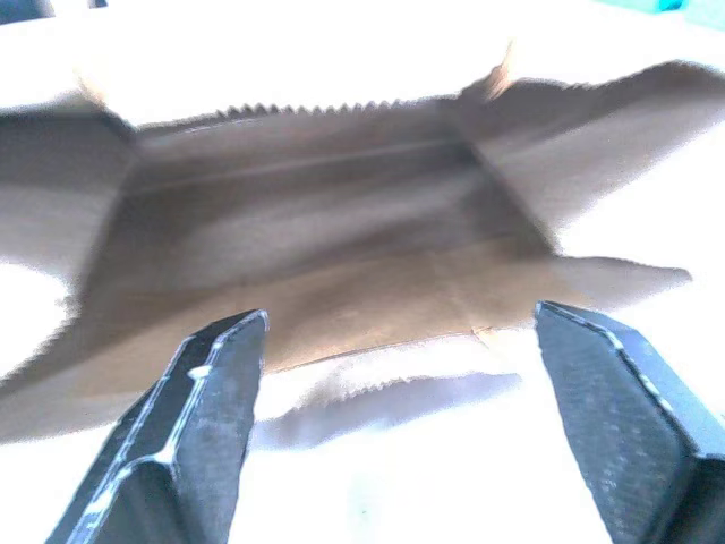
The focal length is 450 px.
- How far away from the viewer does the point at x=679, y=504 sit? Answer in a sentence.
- Seen from the camera, the point at x=679, y=504 lies at a depth of 2.4 in.
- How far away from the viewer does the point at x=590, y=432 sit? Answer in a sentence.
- Seen from the camera, the point at x=590, y=432 lies at a depth of 3.0 in.
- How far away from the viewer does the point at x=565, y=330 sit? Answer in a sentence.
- Seen from the camera, the point at x=565, y=330 lies at a depth of 3.5 in.
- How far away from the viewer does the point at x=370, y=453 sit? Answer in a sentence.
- Seen from the camera, the point at x=370, y=453 lies at a depth of 4.8 in.
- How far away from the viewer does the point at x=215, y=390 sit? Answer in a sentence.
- Seen from the camera, the point at x=215, y=390 lies at a depth of 2.8 in.
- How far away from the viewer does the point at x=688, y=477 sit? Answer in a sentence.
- Seen from the camera, the point at x=688, y=477 lies at a depth of 2.3 in.
